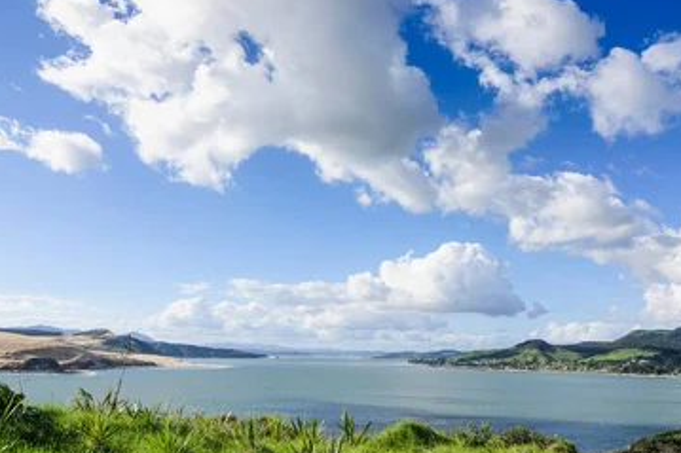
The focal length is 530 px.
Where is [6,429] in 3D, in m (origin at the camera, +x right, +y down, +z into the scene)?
(-5.30, 3.24, 8.54)

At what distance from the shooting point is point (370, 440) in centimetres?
1635

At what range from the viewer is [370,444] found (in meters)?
15.3

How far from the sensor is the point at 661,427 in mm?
67943

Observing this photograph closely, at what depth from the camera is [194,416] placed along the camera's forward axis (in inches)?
538

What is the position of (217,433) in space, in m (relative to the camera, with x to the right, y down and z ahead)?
(-2.74, 4.63, 11.93)

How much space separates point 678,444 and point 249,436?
135 ft

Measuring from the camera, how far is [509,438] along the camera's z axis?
2424 cm

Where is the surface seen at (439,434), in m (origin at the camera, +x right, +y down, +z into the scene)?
(3.83, 8.08, 20.50)

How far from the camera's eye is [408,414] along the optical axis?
6800cm

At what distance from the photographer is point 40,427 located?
9.26 m

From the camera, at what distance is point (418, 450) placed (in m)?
14.5

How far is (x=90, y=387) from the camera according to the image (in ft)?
252
